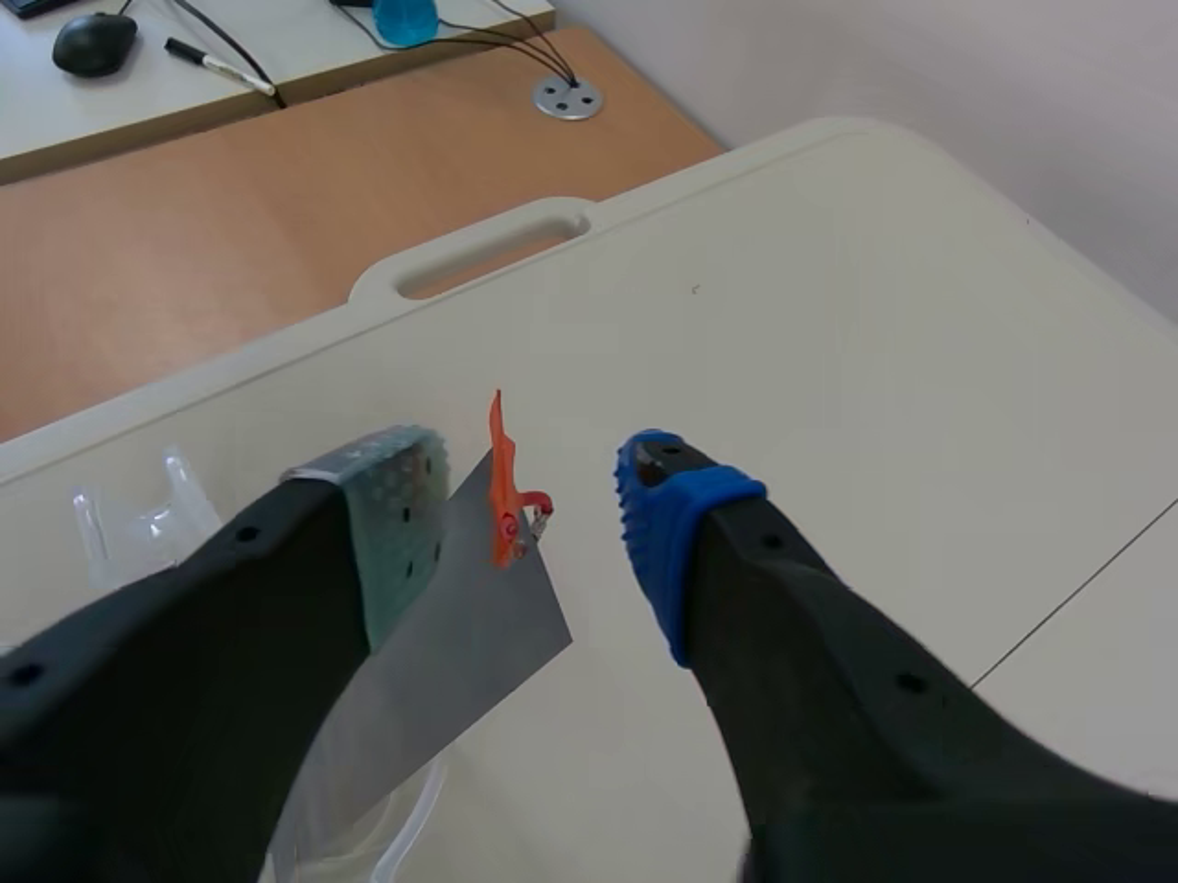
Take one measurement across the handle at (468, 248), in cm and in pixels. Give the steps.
Real size ≈ 12.5 cm
Edges: (352, 289), (594, 205)
Size in the image = √((594 − 352)² + (289 − 205)²) = 256 px
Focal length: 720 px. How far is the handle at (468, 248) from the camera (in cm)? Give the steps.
Depth = focal length × real size ÷ size in the image = 720 × 12.5 ÷ 256 = 35.2 cm
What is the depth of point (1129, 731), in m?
0.246
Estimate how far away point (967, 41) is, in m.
0.510
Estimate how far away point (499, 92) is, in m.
0.758
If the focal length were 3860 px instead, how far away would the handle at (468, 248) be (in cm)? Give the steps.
Depth = focal length × real size ÷ size in the image = 3860 × 12.5 ÷ 256 = 188.5 cm
